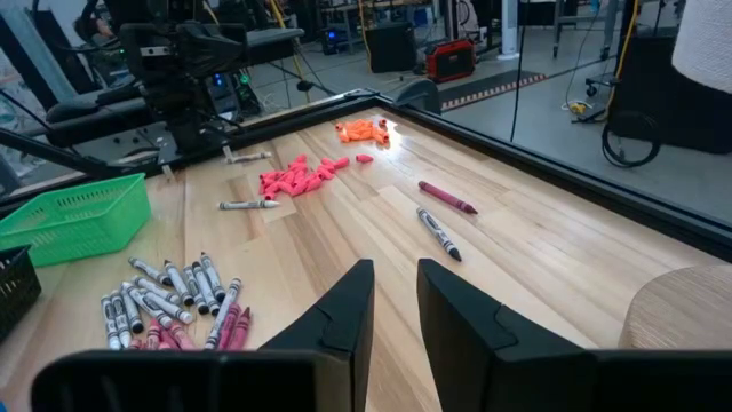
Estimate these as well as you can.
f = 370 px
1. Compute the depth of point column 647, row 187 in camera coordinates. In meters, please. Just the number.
1.77
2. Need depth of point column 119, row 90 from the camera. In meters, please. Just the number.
1.04
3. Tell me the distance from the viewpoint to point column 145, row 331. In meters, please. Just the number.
0.32
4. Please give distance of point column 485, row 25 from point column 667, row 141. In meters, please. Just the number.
3.37
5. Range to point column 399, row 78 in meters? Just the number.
4.41
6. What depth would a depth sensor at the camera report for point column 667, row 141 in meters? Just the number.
2.00
